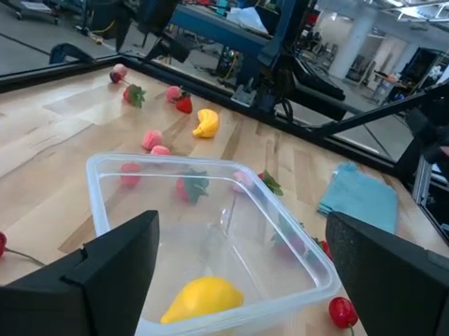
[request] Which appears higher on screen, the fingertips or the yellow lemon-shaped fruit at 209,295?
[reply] The fingertips.
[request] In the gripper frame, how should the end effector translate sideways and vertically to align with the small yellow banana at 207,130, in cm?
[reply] 2.9 centimetres to the left, 6.0 centimetres down.
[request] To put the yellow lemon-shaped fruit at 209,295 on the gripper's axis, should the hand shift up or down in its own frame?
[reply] Down.
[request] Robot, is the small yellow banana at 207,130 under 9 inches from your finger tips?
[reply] No.
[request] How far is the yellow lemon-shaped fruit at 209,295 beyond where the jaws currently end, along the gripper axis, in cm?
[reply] 6.9 centimetres.
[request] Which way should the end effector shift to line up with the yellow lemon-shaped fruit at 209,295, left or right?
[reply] Left.
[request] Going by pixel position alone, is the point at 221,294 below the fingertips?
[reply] Yes.
